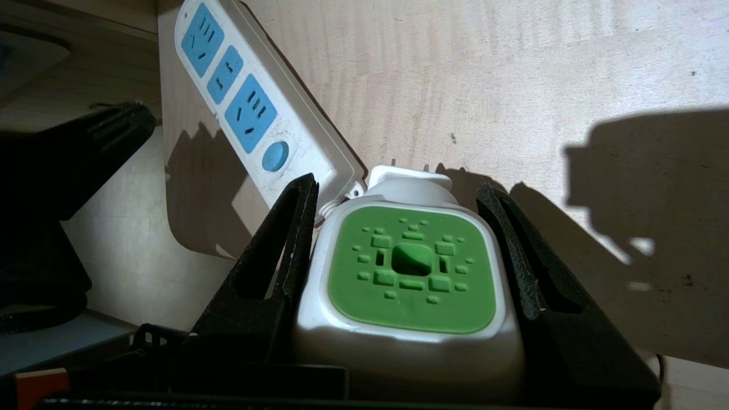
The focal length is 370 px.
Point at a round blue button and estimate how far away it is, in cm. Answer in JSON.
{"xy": [277, 152], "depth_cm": 22.5}
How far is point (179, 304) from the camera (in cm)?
247.9
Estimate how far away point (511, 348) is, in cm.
7.1
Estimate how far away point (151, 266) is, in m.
2.726
